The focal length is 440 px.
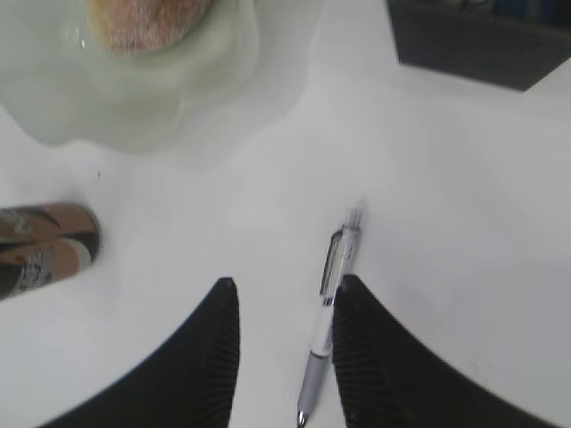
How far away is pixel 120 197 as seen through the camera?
1.042 feet

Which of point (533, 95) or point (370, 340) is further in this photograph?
point (533, 95)

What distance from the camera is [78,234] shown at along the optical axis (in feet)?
0.988

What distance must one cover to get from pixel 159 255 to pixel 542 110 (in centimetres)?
25.5

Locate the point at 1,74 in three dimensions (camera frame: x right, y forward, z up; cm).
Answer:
(-18.6, 28.8, 8.0)

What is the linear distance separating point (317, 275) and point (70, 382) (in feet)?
0.716

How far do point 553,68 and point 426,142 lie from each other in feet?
0.276

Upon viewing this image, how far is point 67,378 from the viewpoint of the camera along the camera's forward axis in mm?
342

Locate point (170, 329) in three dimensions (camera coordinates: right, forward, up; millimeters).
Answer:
(-82, 311, -94)

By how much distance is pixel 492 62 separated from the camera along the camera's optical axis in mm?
198

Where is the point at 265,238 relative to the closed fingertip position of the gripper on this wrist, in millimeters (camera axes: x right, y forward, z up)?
(-13, 165, -2)

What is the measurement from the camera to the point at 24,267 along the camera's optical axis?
0.262 metres

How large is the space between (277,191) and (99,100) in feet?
0.456

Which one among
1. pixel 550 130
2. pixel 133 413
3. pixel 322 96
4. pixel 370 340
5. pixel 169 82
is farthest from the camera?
pixel 169 82

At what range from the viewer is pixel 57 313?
34.1cm

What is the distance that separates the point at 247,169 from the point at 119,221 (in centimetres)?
10.7

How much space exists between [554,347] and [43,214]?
1.040ft

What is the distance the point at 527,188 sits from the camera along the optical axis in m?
0.241

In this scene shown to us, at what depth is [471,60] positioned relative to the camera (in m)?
0.202

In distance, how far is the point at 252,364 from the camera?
0.965 feet

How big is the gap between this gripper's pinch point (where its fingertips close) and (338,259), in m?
0.147

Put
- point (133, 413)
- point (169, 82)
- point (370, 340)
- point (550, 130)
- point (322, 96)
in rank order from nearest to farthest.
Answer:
point (133, 413), point (370, 340), point (550, 130), point (322, 96), point (169, 82)

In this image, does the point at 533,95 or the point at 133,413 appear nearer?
the point at 133,413

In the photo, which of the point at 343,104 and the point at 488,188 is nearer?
the point at 488,188

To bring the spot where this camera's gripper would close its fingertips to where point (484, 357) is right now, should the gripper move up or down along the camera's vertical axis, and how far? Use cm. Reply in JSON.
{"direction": "down", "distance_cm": 6.6}

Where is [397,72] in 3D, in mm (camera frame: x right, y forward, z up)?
(65, 258, 73)

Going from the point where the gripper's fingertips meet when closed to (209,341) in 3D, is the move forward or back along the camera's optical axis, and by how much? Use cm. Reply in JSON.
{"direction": "back", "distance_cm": 3.6}
